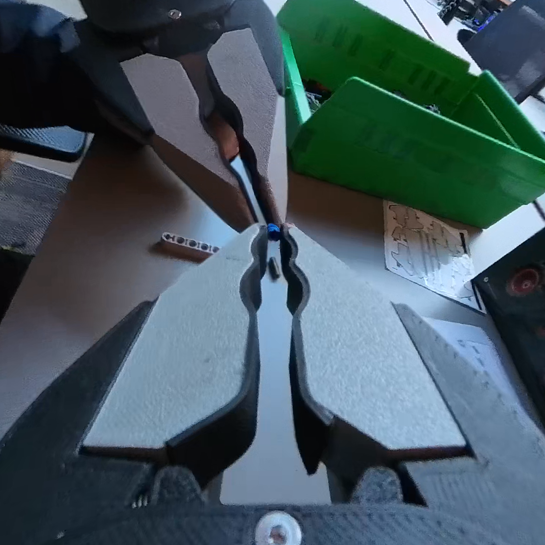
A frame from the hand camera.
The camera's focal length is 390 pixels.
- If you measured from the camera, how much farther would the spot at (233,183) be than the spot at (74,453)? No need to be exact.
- ~0.10 metres
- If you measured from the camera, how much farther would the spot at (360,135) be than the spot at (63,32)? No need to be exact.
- ~0.07 metres
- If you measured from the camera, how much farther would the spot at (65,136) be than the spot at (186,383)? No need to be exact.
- ~0.32 metres
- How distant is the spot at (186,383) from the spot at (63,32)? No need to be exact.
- ~0.29 metres
